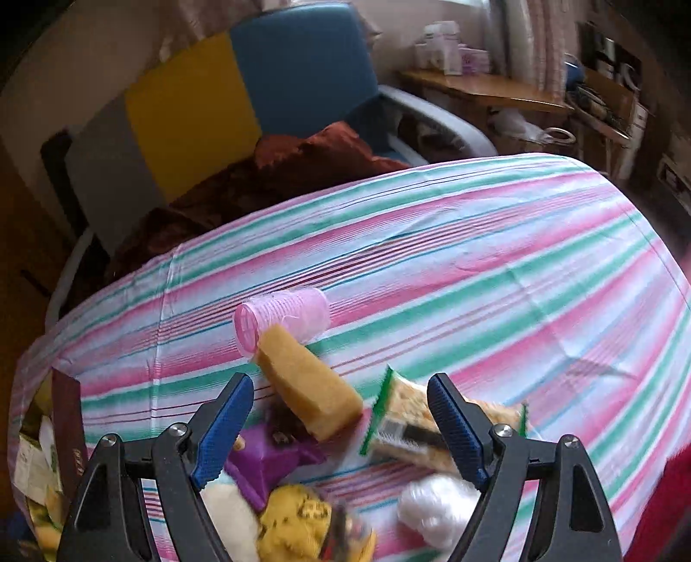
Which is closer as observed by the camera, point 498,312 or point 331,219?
point 498,312

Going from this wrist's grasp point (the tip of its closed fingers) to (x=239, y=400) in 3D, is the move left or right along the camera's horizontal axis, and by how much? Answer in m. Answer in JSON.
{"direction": "left", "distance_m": 0.042}

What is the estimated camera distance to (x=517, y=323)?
0.603 ft

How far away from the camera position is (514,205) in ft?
0.84

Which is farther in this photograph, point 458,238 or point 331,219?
point 331,219

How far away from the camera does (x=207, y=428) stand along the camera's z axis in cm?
7.3

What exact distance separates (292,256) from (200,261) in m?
0.13

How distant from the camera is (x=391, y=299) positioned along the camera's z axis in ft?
0.72

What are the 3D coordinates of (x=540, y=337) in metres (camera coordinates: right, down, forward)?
(0.165, 0.029, 0.172)

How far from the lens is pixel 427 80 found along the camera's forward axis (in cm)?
60.4

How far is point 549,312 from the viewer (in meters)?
0.18

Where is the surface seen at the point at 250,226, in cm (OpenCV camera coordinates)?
(-11.0, -9.3, 30.9)

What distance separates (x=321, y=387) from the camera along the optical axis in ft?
0.42

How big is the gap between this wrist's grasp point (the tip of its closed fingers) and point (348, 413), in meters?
0.03

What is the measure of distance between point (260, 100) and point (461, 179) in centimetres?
62.2

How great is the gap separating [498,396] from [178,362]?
28.0 cm

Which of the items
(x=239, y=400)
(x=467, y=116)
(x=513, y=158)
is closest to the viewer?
(x=239, y=400)

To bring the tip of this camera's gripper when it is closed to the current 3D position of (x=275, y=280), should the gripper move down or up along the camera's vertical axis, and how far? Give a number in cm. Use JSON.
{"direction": "up", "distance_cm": 5.7}

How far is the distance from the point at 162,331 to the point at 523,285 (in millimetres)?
369

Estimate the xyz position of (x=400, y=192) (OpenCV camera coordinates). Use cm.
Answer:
(7.3, -13.1, 29.6)

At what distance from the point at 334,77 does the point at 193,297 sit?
0.72 meters

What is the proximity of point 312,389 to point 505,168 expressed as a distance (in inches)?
15.45

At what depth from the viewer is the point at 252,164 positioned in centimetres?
55.6

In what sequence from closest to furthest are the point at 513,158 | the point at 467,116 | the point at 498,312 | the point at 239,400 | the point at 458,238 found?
the point at 239,400, the point at 498,312, the point at 458,238, the point at 513,158, the point at 467,116

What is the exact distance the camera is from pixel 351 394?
0.432 feet

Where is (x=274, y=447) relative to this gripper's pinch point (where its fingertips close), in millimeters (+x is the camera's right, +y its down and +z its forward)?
(-40, 50, 9)
